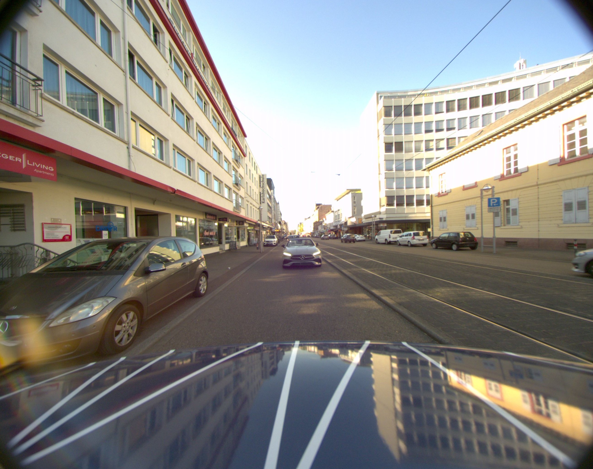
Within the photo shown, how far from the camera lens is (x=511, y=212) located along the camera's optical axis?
1569 cm

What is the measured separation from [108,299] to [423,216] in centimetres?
4273

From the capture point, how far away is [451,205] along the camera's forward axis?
21574 millimetres

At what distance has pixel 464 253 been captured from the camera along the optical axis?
48.8 ft

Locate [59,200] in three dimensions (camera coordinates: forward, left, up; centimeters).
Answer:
(582, 665, 101)

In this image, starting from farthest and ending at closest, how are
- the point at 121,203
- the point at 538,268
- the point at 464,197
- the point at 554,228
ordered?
the point at 464,197 → the point at 554,228 → the point at 538,268 → the point at 121,203

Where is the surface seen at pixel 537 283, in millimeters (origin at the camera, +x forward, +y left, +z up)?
(5982, -6896, -1345)

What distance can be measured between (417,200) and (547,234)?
30452 mm

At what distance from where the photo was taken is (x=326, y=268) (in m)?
10.1

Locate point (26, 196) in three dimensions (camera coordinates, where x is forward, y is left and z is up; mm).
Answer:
(5087, 6623, 987)

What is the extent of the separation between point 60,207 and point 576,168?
23.9 metres

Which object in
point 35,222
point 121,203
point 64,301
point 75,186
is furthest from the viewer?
point 121,203

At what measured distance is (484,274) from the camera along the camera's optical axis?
7.49 meters

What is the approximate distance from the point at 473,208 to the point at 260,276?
20.9 metres

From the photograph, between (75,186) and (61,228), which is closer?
(61,228)

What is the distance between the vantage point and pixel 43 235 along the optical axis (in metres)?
5.42

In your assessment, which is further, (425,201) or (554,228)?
(425,201)

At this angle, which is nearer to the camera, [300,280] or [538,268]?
[300,280]

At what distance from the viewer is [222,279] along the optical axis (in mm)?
8182

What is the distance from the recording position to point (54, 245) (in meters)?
5.67

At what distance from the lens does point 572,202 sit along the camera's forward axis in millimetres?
12260

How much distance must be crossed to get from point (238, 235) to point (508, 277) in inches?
946

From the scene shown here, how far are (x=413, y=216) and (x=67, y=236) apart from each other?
1640 inches
